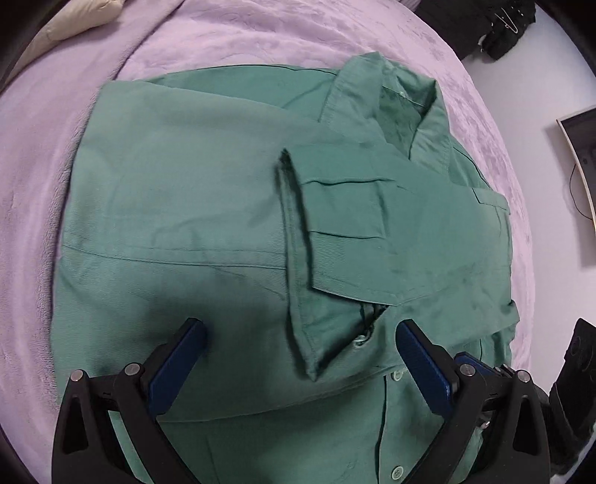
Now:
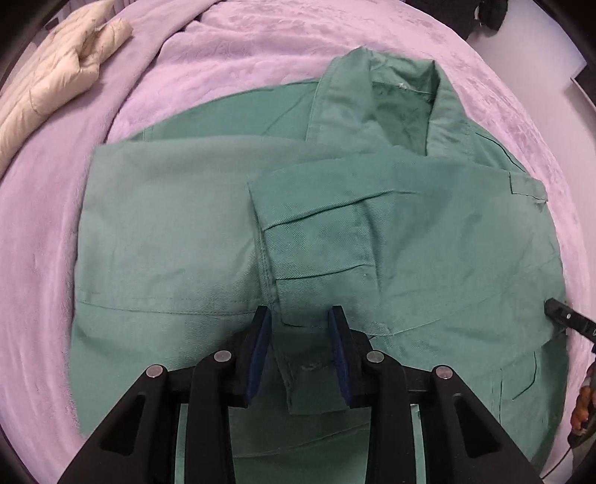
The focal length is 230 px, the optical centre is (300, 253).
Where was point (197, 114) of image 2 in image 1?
[222, 73]
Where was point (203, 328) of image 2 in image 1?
[214, 281]
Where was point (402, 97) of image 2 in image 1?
[401, 104]
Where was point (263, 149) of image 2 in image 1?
[284, 121]
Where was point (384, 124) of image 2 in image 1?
[381, 124]
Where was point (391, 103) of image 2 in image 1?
[392, 107]
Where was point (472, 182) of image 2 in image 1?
[446, 188]
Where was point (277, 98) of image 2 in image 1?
[299, 79]
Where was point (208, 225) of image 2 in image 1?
[227, 180]
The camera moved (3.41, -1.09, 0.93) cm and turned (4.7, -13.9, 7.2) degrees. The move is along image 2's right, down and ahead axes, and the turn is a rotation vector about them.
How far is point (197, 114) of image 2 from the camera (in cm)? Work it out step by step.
Same point in image 1: (222, 73)
Lens distortion: too large to triangulate
Depth by eye ≈ 12.8 cm
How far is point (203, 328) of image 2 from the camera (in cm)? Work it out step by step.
Same point in image 1: (214, 281)
Lens distortion: too large to triangulate
Depth by eye ≈ 10.1 cm
